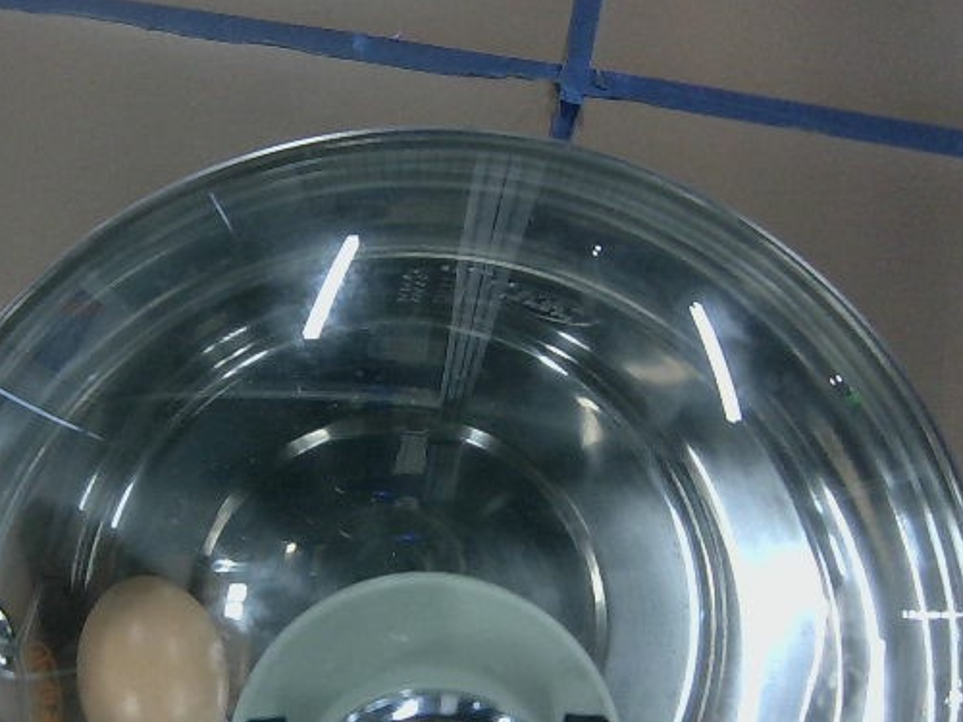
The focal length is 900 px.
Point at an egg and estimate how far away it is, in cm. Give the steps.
Location: (153, 670)
Edge pixels: (78, 676), (228, 676)
Size in pixels = 228 - 78 = 150 px
Real size ≈ 3.7 cm
Distance from the camera = focal length · real size / size in pixels = 900 · 3.7 / 150 = 22.2 cm
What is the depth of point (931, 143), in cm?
32.2
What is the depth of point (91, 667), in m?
0.222
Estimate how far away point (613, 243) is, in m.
0.199
